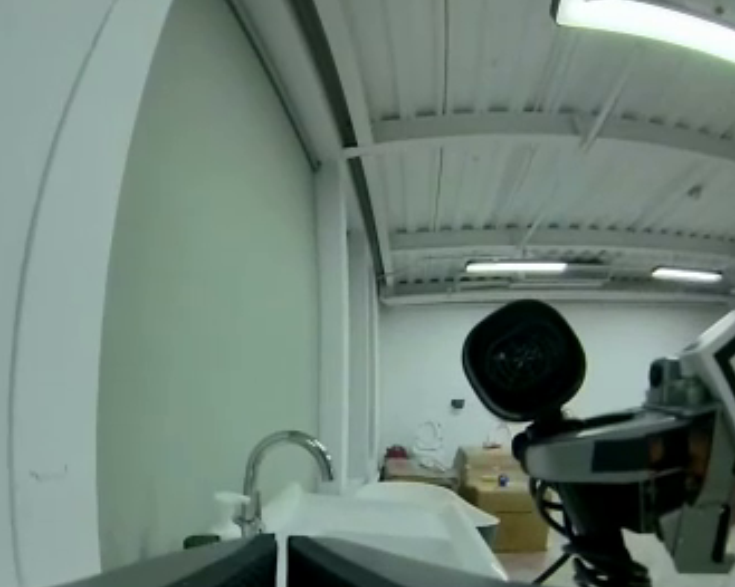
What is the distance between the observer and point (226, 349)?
82.4cm

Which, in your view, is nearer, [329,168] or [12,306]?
[12,306]

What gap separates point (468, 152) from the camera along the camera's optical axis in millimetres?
2807

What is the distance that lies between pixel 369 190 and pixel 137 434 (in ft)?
8.955

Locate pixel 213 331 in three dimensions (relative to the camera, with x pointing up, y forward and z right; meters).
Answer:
(-0.084, 0.765, -0.374)

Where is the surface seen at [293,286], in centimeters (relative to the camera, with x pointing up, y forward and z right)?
(3.6, 152.8, -33.1)

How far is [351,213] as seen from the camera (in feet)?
9.938

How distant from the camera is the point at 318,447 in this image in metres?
0.492

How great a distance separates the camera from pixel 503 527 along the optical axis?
6.967 feet

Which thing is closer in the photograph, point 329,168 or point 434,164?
point 329,168

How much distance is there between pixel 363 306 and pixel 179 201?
2479 mm

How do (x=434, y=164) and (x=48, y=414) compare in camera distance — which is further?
(x=434, y=164)

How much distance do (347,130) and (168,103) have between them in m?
1.816

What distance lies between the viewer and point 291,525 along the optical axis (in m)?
0.680

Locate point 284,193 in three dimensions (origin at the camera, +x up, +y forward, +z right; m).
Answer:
(0.479, 1.558, -0.367)

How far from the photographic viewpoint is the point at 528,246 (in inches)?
154.69

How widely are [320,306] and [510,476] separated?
204.6 cm

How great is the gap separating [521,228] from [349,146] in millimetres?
2461

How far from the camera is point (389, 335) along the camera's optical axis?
5049 mm

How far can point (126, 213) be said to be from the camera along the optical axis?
507 mm

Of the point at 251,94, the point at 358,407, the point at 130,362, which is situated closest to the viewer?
the point at 130,362

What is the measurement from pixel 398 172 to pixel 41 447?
3146 mm

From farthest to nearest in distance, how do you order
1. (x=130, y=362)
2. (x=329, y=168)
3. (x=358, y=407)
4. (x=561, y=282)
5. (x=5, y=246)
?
(x=561, y=282), (x=358, y=407), (x=329, y=168), (x=130, y=362), (x=5, y=246)
